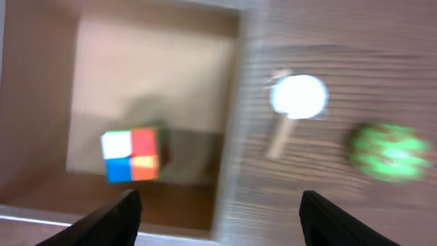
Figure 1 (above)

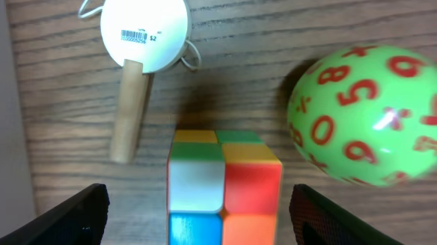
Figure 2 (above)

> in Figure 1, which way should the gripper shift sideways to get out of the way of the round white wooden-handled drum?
Left
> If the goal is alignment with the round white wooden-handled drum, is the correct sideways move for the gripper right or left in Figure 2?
Left
